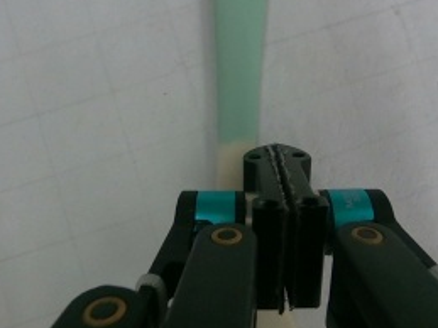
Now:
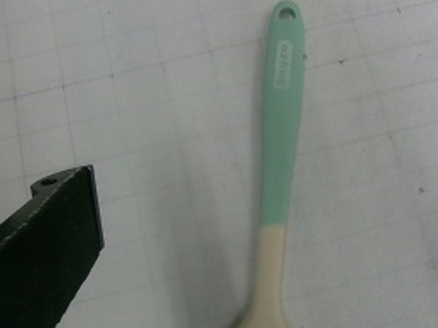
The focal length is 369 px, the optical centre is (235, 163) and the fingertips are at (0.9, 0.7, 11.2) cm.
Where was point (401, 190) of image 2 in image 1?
[415, 85]
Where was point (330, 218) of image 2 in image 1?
[318, 130]
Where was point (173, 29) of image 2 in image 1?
out of view
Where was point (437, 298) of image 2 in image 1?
out of view
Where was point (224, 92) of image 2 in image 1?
out of view
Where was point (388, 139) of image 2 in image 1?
[394, 15]
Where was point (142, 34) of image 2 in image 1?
out of view
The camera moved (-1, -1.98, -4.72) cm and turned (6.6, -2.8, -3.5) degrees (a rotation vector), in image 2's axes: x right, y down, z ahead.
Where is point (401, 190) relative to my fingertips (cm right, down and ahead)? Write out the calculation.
In image 1: (415, 85)
Lens distortion: small
Corrected for the turn = (415, 85) rotated by (-6.6, 2.8, 3.5) degrees = (438, 139)
Shift in y = 139 - 190 = -51 px
Pixels from centre = 139 - 163 = -24 px
Depth = (focal length * move down - pixels from centre * move ahead) / shift = (369 * (-1.98) - (-24) * (-4.72)) / (-51) = (-730.62 - 113.28) / (-51) = -843.9 / (-51) = 16.5 cm
Right of the camera = (x - centre x) * depth / focal length = (401 - 235) * 16.5 / 369 = 7.4 cm
Down from the camera = (y - centre y) * depth / focal length = (190 - 163) * 16.5 / 369 = 1.2 cm
From the fingertips = (right, down, depth) - fingertips = (7.4, 1.2, 16.5) - (0.9, 0.7, 11.2) = (6.5, 0.5, 5.3) cm
Between the fingers? no
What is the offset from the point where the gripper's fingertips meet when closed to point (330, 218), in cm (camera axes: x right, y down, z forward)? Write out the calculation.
In image 1: (318, 130)
Lens distortion: small
Corrected for the turn = (318, 130) rotated by (-6.6, 2.8, 3.5) degrees = (337, 178)
Shift in y = 178 - 218 = -40 px
Pixels from centre = 178 - 163 = 15 px
Depth = (focal length * move down - pixels from centre * move ahead) / shift = (369 * (-1.98) - 15 * (-4.72)) / (-40) = (-730.62 - (-70.8)) / (-40) = -659.82 / (-40) = 16.5 cm
Right of the camera = (x - centre x) * depth / focal length = (330 - 235) * 16.5 / 369 = 4.2 cm
Down from the camera = (y - centre y) * depth / focal length = (218 - 163) * 16.5 / 369 = 2.5 cm
From the fingertips = (right, down, depth) - fingertips = (4.2, 2.5, 16.5) - (0.9, 0.7, 11.2) = (3.3, 1.8, 5.3) cm
Between the fingers? no
